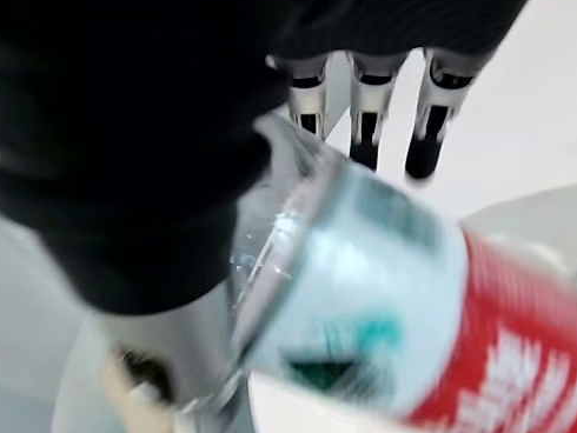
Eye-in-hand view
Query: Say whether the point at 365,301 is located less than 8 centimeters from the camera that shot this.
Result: No
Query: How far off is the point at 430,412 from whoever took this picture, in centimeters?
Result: 11.1 centimeters
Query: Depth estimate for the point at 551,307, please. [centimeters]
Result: 11.8 centimeters
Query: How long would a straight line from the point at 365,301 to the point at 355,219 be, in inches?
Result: 0.9 inches
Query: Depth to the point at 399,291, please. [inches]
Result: 3.9 inches
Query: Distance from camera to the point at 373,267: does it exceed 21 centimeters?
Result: No
